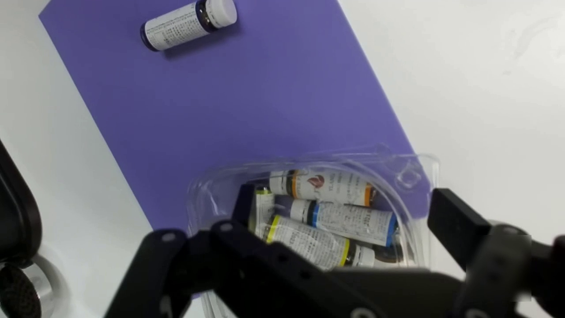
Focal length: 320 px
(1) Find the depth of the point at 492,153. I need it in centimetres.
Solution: Roughly 21.5 cm.
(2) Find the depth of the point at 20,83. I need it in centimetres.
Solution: Roughly 36.1 cm.
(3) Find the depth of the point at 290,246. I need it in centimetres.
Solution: Roughly 22.8 cm.
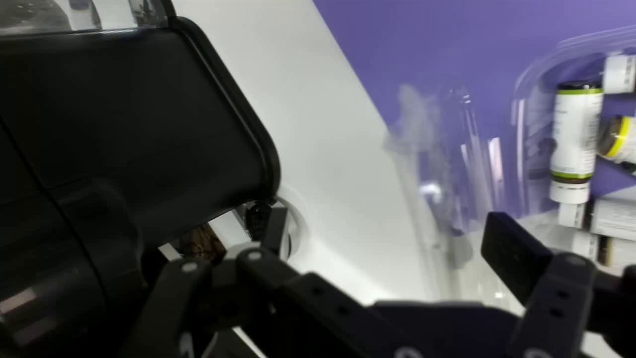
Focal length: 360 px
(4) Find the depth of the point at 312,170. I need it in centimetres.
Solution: Roughly 43.5 cm.
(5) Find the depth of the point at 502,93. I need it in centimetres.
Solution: Roughly 27.4 cm.
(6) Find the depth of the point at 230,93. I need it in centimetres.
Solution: Roughly 46.2 cm.
